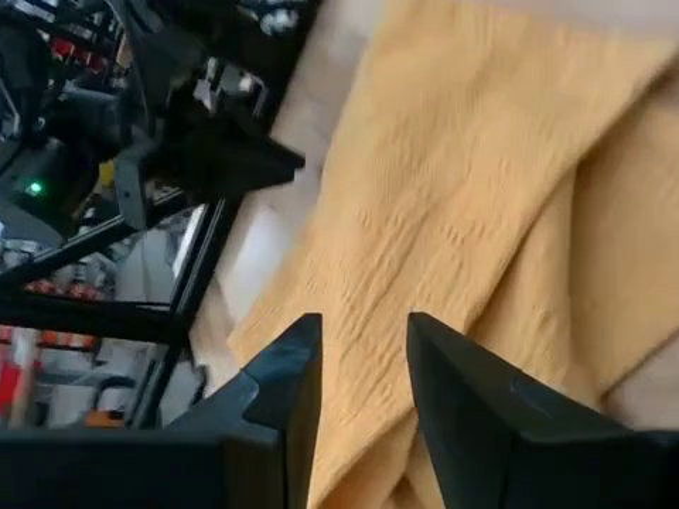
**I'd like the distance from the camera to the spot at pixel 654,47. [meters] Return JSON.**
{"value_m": 0.188}

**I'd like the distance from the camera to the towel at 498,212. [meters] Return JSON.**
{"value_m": 0.210}

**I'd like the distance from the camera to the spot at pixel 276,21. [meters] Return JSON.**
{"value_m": 0.484}

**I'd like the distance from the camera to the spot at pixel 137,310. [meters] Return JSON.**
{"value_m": 0.583}

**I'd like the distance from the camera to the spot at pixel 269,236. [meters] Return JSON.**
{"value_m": 0.471}

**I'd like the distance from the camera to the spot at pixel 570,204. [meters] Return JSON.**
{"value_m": 0.195}

